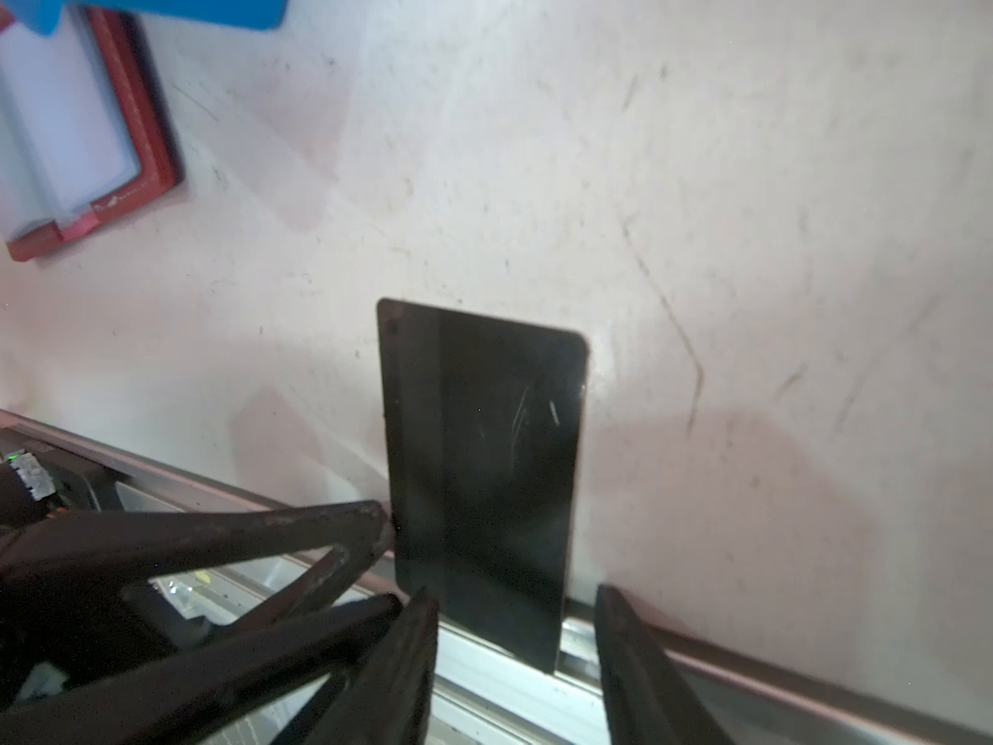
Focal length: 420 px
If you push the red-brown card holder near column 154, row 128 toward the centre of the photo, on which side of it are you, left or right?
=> left
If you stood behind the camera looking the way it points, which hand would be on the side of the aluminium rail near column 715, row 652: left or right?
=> right
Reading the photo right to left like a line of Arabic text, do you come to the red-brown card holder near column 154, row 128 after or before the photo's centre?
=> after
